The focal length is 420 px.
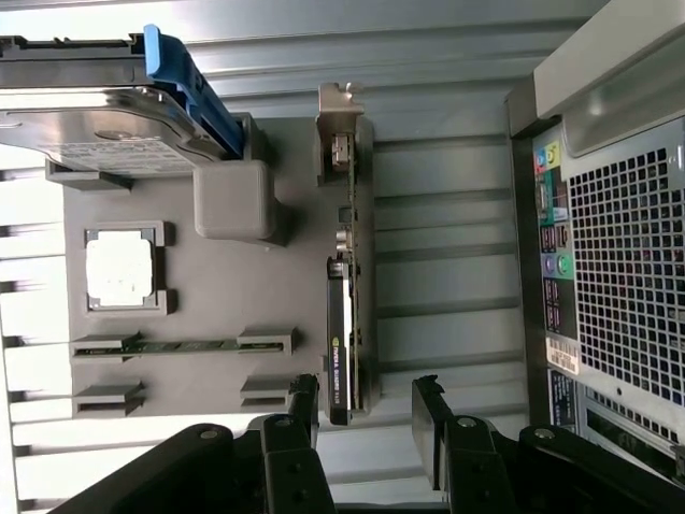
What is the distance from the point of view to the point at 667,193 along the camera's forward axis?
0.588 feet

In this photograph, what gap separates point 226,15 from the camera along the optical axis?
30.4 centimetres

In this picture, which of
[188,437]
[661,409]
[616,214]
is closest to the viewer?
[188,437]

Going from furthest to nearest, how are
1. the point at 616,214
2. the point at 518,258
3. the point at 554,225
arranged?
1. the point at 518,258
2. the point at 554,225
3. the point at 616,214

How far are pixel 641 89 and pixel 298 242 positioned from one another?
0.685 ft

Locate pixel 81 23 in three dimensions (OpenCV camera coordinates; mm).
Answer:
(-188, -168, 303)

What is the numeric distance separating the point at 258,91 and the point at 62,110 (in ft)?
0.55

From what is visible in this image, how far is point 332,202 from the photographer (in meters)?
0.30

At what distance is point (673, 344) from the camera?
0.596 ft

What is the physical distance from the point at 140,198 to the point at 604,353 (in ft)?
1.01

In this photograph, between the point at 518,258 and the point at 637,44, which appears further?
the point at 518,258

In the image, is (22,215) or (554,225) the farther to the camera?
(22,215)

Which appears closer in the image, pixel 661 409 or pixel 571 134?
pixel 661 409

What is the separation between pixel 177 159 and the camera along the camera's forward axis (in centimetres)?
24.0

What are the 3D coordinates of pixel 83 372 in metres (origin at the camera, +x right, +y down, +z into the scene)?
(-0.184, 0.082, 0.297)

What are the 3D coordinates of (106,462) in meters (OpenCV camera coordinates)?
(-0.173, 0.152, 0.306)

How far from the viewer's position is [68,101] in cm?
15.3

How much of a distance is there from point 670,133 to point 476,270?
0.15 metres

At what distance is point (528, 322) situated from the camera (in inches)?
11.45

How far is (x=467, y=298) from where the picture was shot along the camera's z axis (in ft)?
1.00

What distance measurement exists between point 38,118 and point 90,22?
19.2cm

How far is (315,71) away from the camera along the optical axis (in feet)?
1.00

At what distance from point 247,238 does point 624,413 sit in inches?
9.34
